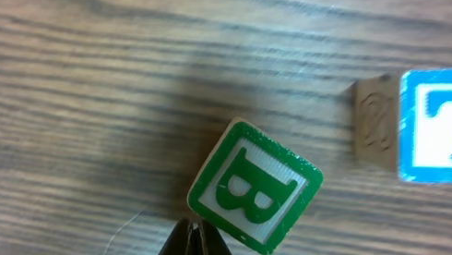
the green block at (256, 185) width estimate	3.1 centimeters.
